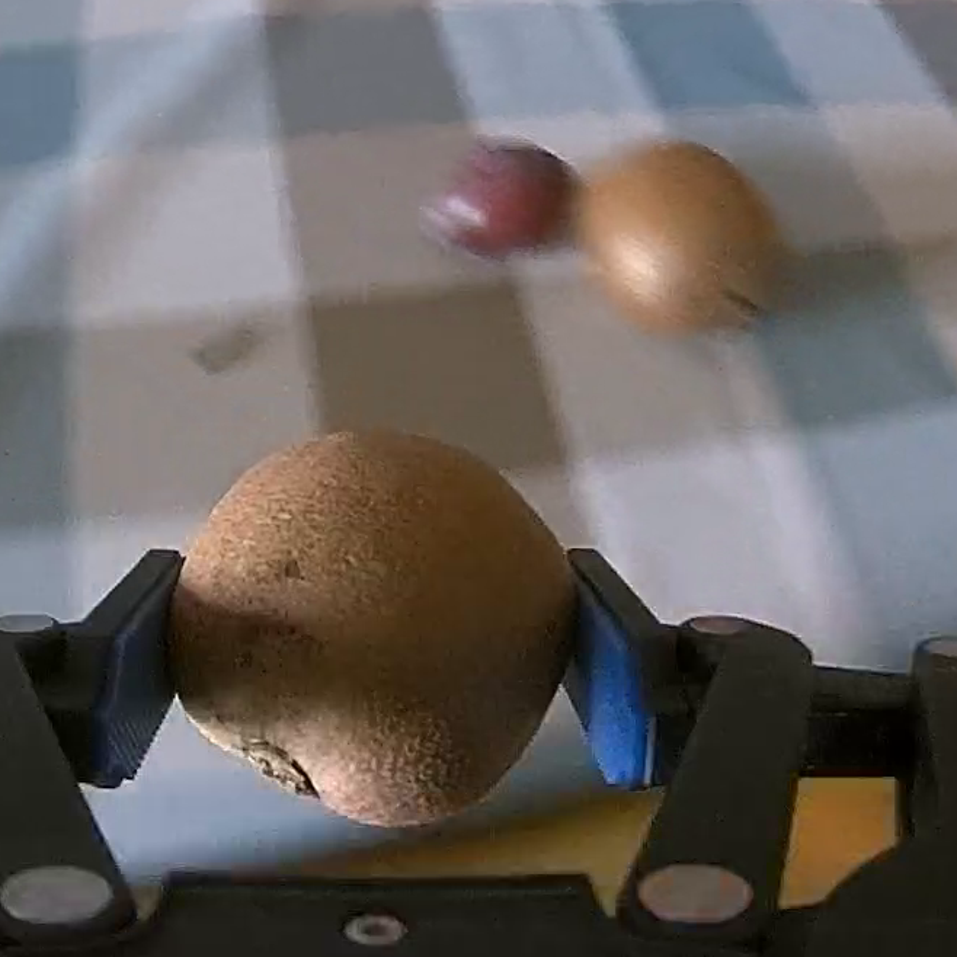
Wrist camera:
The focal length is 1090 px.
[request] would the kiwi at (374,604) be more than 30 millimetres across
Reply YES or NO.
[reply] YES
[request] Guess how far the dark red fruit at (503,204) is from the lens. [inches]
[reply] 11.7 inches
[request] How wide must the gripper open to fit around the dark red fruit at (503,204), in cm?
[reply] 3.2 centimetres
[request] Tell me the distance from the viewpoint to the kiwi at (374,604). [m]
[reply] 0.120 metres
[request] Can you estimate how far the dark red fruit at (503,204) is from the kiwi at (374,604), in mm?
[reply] 192 millimetres
